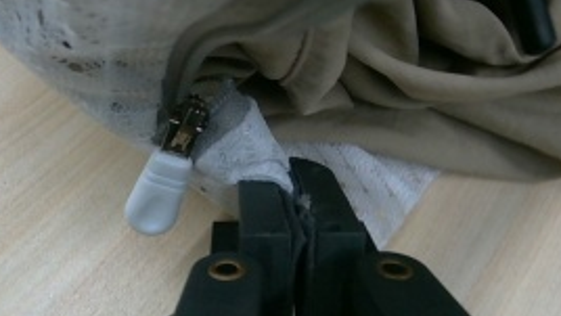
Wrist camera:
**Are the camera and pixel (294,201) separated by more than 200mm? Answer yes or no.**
no

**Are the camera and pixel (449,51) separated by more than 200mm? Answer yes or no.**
no

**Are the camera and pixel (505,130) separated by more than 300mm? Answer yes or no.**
no

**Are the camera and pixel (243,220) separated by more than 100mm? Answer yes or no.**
no

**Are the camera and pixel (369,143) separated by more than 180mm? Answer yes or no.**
no

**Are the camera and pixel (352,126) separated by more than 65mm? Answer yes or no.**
yes

